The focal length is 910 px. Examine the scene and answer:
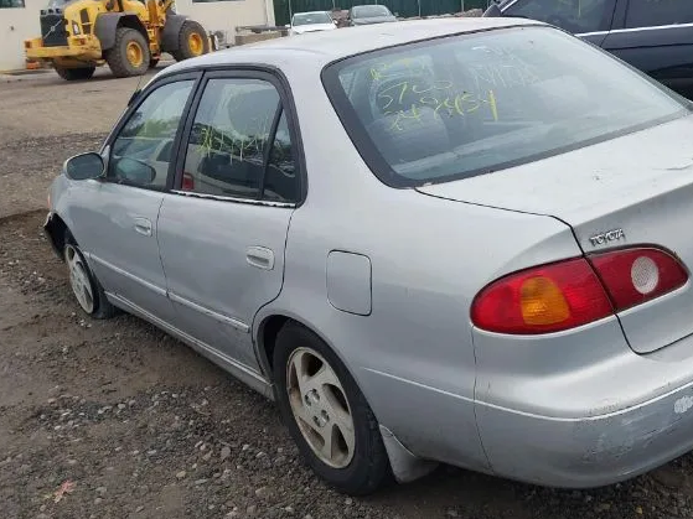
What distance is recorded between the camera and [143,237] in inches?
170

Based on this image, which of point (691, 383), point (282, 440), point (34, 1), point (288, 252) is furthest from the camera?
point (34, 1)

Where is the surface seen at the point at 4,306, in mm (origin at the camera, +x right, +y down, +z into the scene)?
(-2261, 316, 6192)

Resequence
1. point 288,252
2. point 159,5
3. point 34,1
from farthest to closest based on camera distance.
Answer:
point 34,1
point 159,5
point 288,252

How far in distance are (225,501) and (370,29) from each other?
2.01 metres

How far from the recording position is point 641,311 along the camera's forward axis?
244 centimetres

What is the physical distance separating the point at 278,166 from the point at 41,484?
1.66 metres

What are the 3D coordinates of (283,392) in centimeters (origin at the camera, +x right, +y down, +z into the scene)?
(-24, 50, 345)

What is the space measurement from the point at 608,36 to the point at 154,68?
2130 centimetres

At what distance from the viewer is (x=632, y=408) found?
2326mm

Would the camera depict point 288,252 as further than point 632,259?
Yes

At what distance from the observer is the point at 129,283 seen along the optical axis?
15.4 ft

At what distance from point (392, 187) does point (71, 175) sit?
2.50 m

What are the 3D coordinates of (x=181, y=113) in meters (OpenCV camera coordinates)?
(-0.73, -0.65, 4.11)

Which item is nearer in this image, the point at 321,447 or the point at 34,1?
the point at 321,447

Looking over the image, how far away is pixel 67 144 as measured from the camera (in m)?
12.8

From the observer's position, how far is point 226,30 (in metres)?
35.6

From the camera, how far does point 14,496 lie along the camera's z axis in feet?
12.2

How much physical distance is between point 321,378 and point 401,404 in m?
0.52

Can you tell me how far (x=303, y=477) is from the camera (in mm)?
3524

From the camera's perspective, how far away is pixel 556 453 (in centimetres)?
237

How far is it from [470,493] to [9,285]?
4504 mm

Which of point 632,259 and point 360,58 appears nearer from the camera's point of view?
point 632,259
